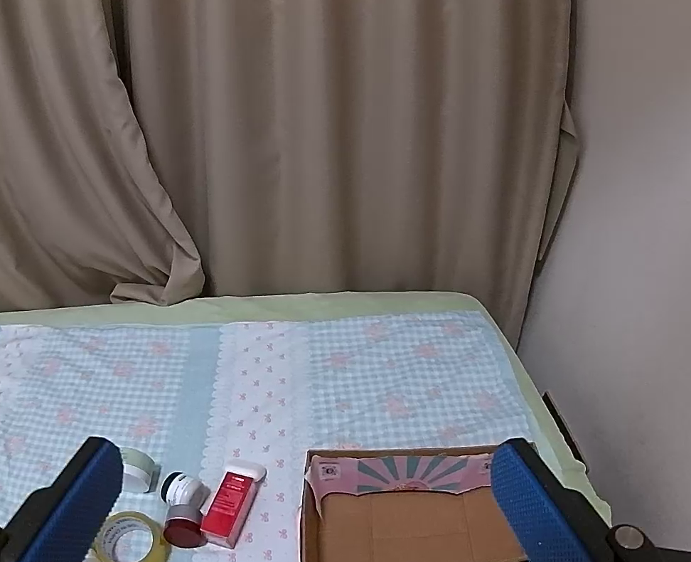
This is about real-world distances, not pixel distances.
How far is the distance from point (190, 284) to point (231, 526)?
59.7 cm

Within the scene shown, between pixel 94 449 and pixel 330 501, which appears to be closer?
pixel 94 449

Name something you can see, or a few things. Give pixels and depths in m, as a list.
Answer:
- open cardboard box (411, 527): 0.516 m
- red box (232, 500): 0.519 m

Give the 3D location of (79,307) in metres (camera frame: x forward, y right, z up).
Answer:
(0.943, -0.665, -0.056)

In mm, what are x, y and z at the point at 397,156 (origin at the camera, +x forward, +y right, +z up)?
(872, 110, 257)

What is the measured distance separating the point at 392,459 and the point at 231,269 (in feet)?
2.042

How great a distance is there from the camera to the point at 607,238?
0.752 metres

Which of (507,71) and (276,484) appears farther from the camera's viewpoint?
(507,71)

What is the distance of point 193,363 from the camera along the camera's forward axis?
30.65 inches

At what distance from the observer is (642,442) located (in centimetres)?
64.8

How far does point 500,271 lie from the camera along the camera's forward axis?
1040mm

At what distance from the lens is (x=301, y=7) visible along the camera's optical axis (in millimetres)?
678

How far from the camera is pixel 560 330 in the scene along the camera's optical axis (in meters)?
0.930

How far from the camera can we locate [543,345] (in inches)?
39.38

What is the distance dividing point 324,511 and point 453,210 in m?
0.696

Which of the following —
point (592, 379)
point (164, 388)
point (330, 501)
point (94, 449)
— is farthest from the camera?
point (592, 379)

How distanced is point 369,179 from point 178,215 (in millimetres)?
420

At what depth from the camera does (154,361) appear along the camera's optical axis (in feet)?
2.549
